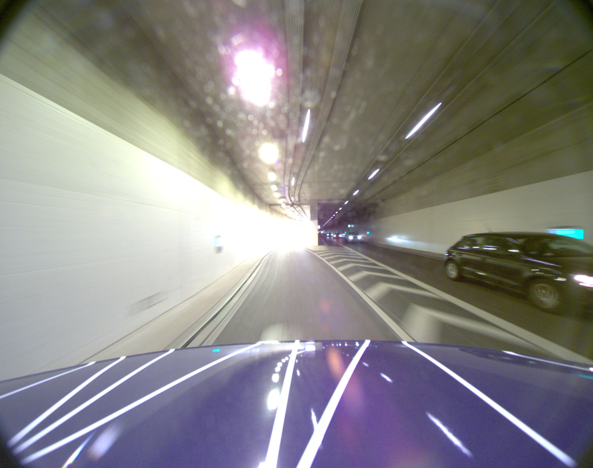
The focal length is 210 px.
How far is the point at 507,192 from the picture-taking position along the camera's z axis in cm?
823

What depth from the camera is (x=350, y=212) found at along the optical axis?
33514mm

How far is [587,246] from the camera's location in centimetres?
579

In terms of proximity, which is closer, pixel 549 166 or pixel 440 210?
pixel 549 166

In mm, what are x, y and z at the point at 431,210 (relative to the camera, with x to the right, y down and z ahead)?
(8843, -1730, 13749)

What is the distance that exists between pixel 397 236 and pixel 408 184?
22.7 ft

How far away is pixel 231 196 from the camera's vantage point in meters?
9.54

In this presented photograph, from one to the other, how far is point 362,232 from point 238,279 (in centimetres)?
3078

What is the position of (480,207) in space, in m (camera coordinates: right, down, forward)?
(8.43, -1.34, 9.60)

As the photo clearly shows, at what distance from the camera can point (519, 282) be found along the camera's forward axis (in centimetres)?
424

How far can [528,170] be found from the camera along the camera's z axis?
7377 mm

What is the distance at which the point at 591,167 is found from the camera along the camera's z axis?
5.68m

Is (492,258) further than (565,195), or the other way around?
(565,195)

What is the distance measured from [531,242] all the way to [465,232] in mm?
3360

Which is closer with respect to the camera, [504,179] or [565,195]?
[565,195]

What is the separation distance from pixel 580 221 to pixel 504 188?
9.43 feet

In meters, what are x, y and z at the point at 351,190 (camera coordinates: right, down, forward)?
(4.06, -3.51, 15.74)

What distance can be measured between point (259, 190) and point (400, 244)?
524 inches

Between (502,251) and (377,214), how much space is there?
21507mm

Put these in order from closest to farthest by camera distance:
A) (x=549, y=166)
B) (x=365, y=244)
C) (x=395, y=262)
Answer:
1. (x=549, y=166)
2. (x=395, y=262)
3. (x=365, y=244)

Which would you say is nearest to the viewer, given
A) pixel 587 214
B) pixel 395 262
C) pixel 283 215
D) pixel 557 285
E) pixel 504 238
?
pixel 557 285

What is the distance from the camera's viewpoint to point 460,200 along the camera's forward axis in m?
11.0

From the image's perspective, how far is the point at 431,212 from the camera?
13.7m
